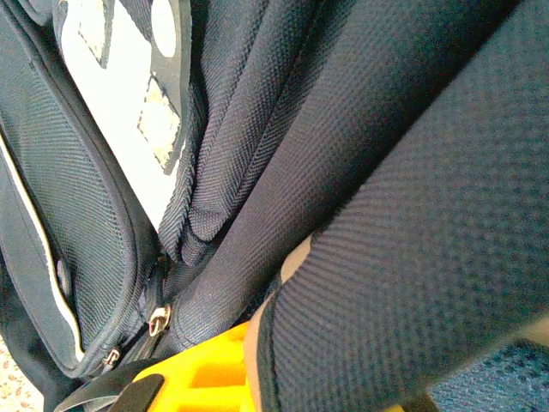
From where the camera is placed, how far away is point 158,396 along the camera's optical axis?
0.188ft

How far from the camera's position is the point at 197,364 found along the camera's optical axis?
6.9 cm

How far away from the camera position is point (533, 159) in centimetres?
4.7

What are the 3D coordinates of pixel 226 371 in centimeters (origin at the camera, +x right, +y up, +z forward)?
(-1.0, -3.5, 7.2)

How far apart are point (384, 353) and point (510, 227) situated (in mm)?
27

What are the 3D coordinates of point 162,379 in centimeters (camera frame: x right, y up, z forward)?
(-2.1, -3.1, 6.2)

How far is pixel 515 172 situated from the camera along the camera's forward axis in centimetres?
4.7

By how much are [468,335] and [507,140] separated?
0.029 meters

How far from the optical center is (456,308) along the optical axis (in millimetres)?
50

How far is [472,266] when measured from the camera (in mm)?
49

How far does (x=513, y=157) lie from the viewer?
48mm

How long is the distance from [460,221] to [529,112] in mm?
18

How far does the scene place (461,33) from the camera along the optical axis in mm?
59

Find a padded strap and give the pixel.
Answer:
(412, 257)
